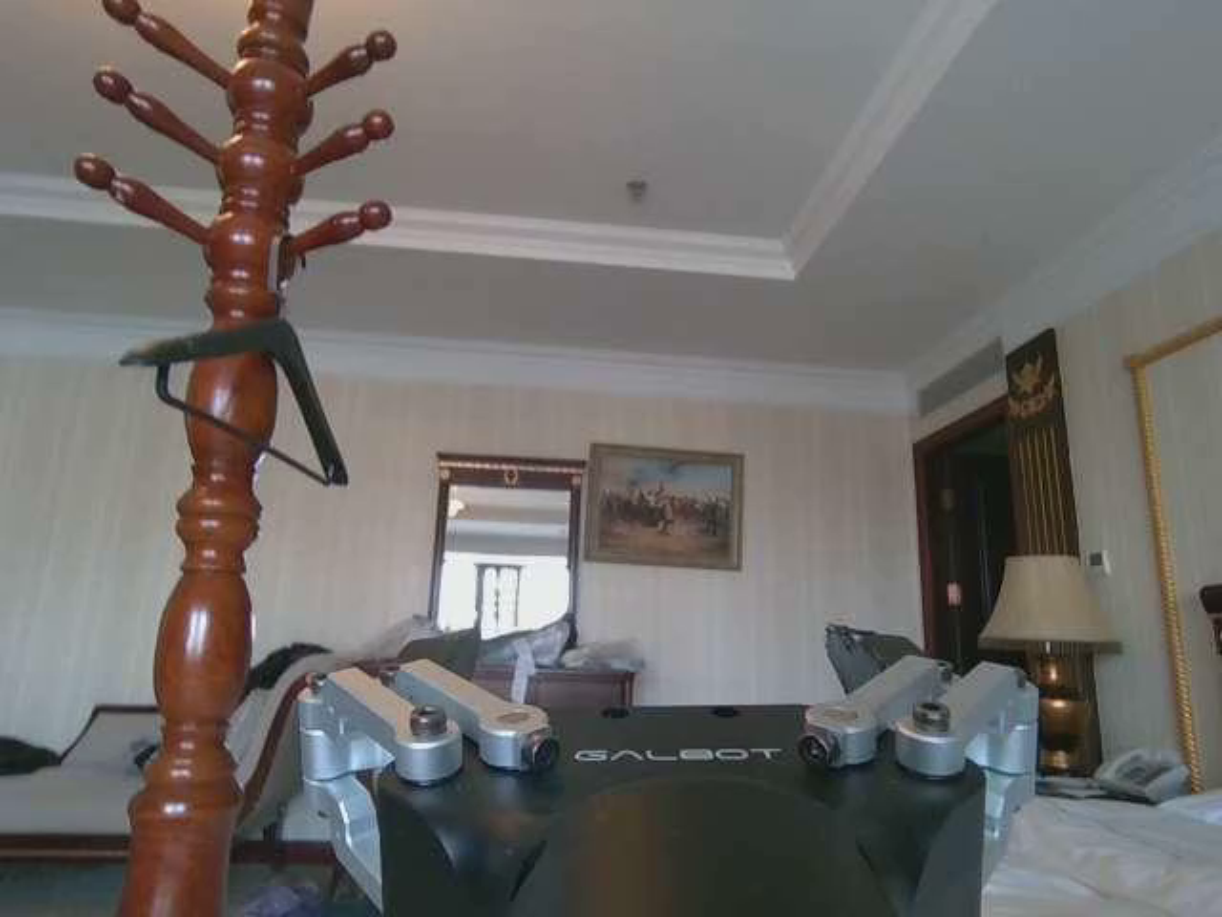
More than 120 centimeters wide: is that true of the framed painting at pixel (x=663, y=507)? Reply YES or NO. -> NO
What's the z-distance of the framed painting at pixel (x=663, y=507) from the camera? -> Its depth is about 154.0 inches.
